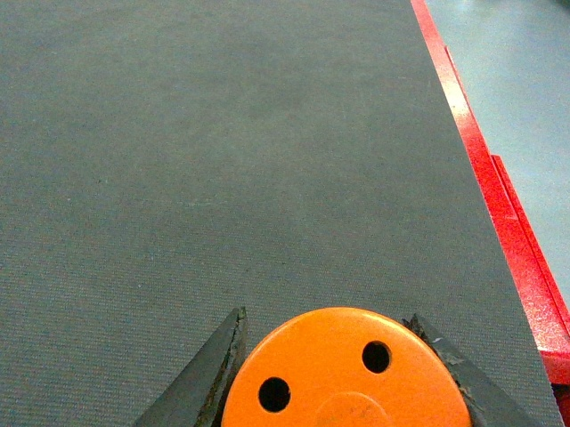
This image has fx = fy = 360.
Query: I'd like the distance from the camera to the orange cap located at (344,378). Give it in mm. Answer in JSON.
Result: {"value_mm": 67}
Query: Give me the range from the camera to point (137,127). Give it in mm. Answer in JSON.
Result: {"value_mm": 390}
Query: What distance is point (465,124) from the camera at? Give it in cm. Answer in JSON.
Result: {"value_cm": 44}
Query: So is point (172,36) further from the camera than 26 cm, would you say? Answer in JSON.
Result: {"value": true}
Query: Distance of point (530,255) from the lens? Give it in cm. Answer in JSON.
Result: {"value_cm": 31}
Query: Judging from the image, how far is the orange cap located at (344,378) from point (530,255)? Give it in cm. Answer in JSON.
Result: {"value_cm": 31}
